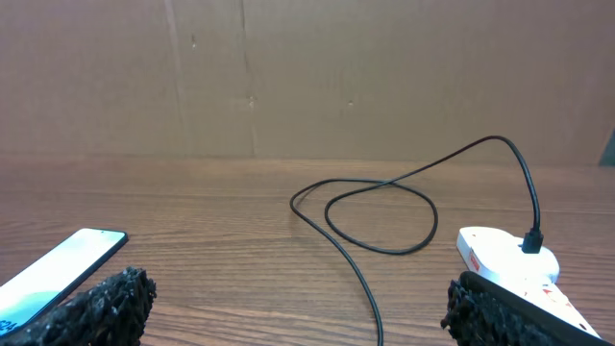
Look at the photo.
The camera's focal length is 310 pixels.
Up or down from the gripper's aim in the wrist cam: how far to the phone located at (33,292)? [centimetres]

17.7 down

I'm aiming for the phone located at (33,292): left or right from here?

left

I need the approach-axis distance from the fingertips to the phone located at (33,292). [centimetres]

16.7

